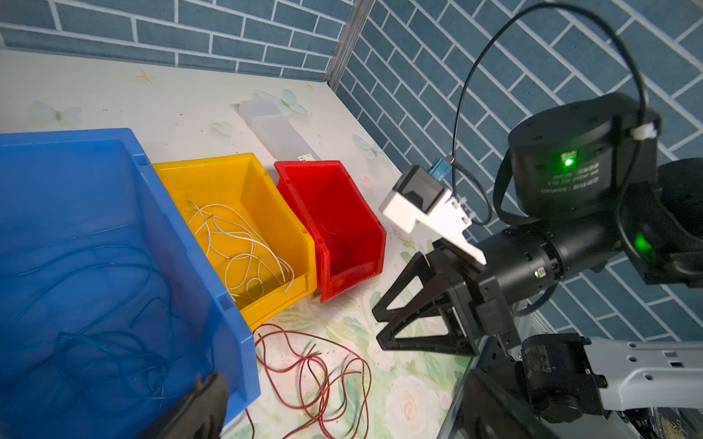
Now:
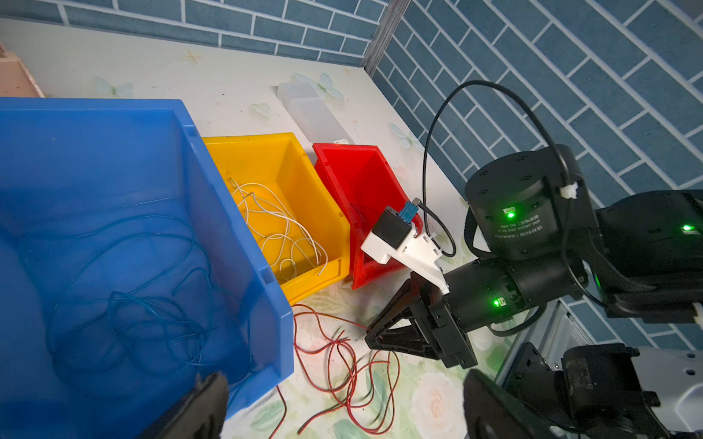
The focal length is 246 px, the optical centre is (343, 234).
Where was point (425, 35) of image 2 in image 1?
[382, 51]
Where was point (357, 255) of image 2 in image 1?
[323, 269]
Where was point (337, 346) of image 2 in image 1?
[308, 361]
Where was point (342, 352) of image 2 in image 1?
[313, 367]
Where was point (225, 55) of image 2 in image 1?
[182, 75]
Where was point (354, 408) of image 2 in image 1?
[327, 422]
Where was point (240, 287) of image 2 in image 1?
[201, 314]
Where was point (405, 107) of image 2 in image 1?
[368, 119]
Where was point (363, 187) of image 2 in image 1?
[329, 201]
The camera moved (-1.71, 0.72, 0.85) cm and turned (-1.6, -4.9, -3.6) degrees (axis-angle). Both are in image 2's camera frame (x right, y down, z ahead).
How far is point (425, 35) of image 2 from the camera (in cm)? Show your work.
Same point in image 1: (382, 51)
Lens distortion: small, but non-square pixels can throw off triangulation
Depth ≈ 59.2 cm
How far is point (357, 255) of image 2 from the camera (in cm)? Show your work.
Same point in image 1: (323, 269)
Lens distortion: small
Without the rotation = (323, 269) rotated by (1.6, 4.9, 3.6) degrees = (342, 261)
Disparity in x = 342 − 357 = -15 px
Pixels from centre = 342 − 343 = -1 px
Depth = (focal length × move right − pixels from centre × move ahead) ÷ disparity = (246 × (-1.71) − (-1) × 0.85) ÷ (-15) = (-420.66 − (-0.85)) ÷ (-15) = -419.81 ÷ (-15) = 28.0 cm
